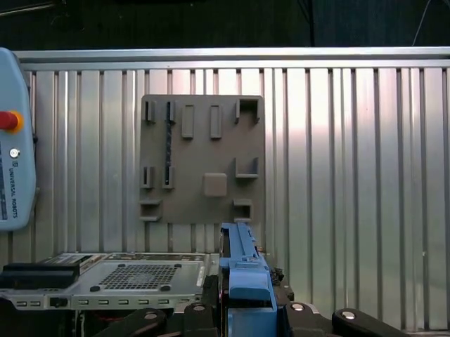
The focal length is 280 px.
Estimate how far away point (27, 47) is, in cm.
129.0
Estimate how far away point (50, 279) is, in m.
0.328
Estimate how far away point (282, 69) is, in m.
0.480
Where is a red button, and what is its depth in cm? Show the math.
Location: (8, 119)
Opposite edges: (9, 111), (9, 130)
Span in pixels = 130 - 111 = 19 px
True span ≈ 2.8 cm
Depth = focal length * true span / span in pixels = 280 * 2.8 / 19 = 41.3 cm
